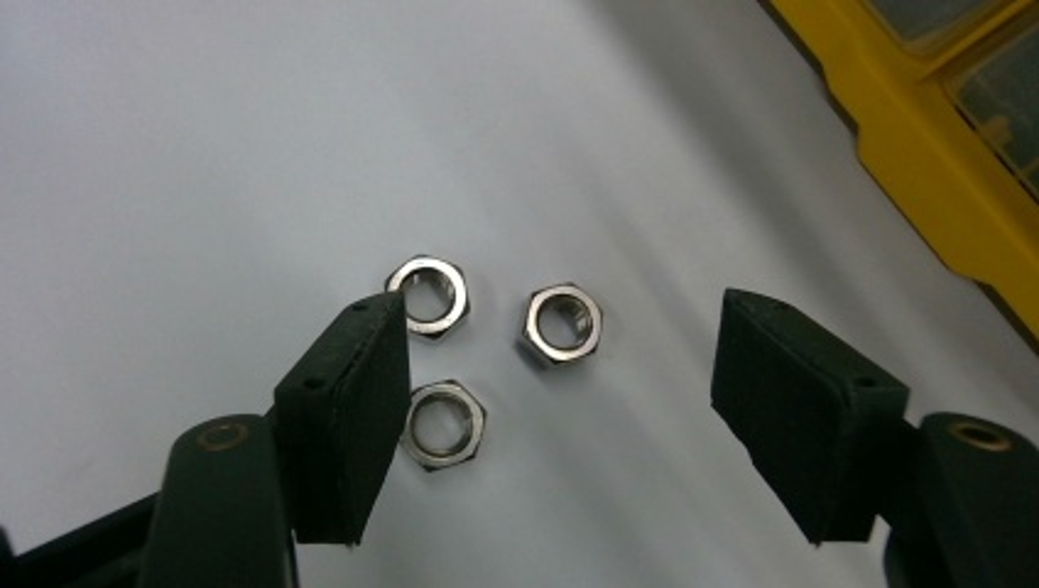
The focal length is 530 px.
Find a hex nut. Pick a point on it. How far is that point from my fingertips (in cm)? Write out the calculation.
Where the fingertips would meet: at (560, 325), depth ~ 11.2 cm
Hex nut: at (564, 300), depth ~ 14.8 cm
Forward = object depth - fingertip depth = 14.8 - 11.2 = 3.6 cm
Right of the fingertips ~ 0.4 cm
Down from the fingertips ~ -0.5 cm
Straight-line distance = sqrt(forward**2 + right**2 + down**2) = sqrt(3.6**2 + 0.4**2 + (-0.5)**2) = 3.7 cm
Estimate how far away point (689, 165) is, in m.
0.172
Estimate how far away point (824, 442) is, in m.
0.071
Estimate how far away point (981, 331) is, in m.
0.172
